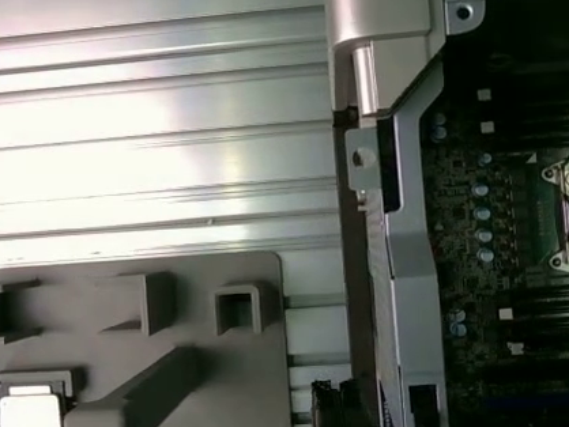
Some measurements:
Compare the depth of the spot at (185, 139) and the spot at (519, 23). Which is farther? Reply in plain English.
It would be the spot at (185, 139).

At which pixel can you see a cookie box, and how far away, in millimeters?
I can't spot any cookie box.

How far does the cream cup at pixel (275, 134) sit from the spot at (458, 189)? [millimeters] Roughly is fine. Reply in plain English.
I don't see the cream cup anywhere in the frame.

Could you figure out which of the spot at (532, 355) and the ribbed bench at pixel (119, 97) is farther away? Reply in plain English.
Probably the ribbed bench at pixel (119, 97).

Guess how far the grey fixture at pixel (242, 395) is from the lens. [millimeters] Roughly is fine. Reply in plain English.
363 millimeters, roughly.

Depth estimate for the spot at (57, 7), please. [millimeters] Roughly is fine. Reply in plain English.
I'd say 393 millimeters.

